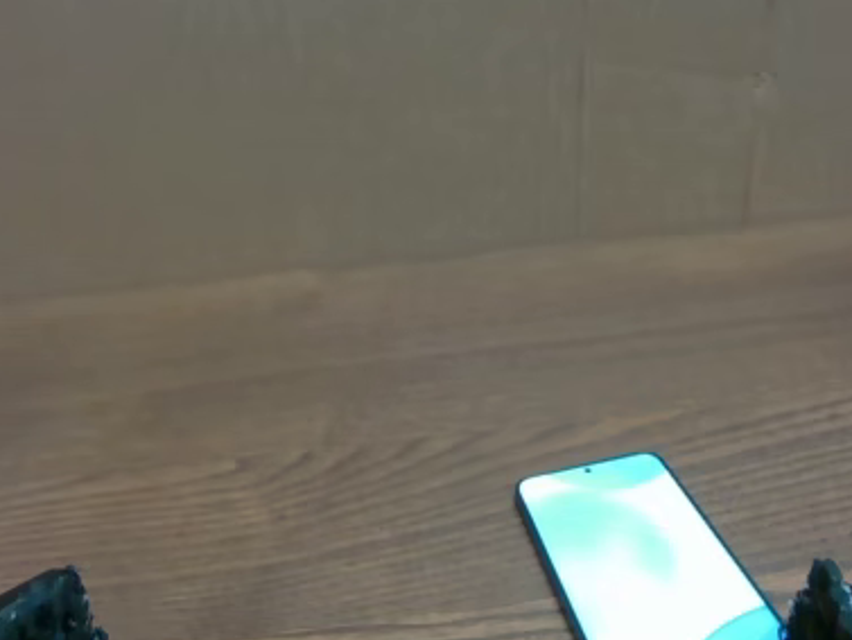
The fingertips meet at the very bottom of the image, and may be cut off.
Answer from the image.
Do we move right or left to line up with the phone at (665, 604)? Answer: right
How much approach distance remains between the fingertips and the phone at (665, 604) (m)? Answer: 0.144m forward.
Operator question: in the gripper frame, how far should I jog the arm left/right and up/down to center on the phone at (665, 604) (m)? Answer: 0.083m right / 0.142m down.
